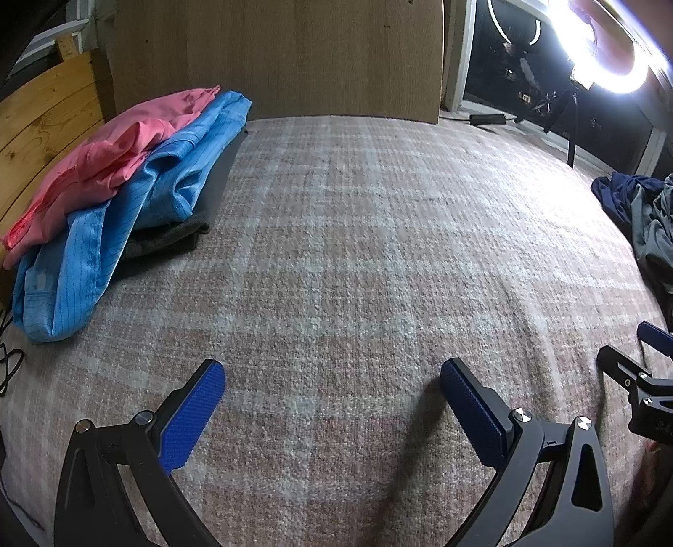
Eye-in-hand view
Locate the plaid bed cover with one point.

(358, 252)

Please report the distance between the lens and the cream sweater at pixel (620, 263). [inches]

This photo doesn't show any cream sweater.

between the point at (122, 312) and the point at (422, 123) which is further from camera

The point at (422, 123).

